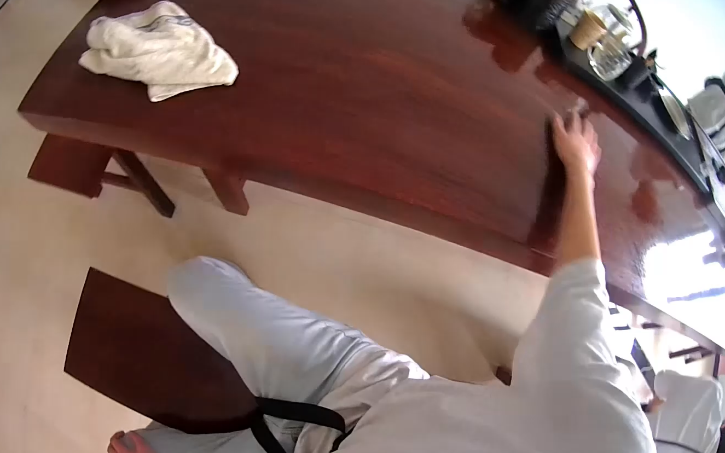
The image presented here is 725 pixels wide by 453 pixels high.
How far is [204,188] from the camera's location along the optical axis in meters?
1.175

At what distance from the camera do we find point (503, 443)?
0.693ft

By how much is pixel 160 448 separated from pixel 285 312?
1.198ft

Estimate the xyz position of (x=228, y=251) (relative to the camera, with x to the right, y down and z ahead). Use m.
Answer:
(-0.472, 0.085, 1.122)

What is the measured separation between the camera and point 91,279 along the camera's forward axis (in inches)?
22.74

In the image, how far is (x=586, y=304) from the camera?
0.998 feet

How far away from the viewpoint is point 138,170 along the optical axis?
0.840m

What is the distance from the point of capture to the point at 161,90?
1.339 feet

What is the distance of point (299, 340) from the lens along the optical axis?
523 millimetres

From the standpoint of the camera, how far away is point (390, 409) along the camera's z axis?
380 millimetres

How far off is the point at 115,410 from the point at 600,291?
5.250 feet

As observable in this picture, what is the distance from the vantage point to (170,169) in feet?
3.619

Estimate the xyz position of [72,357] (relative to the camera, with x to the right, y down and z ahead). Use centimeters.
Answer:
(-66.2, 29.7, 52.1)

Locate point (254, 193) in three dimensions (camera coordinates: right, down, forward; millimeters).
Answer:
(-413, -131, 1251)
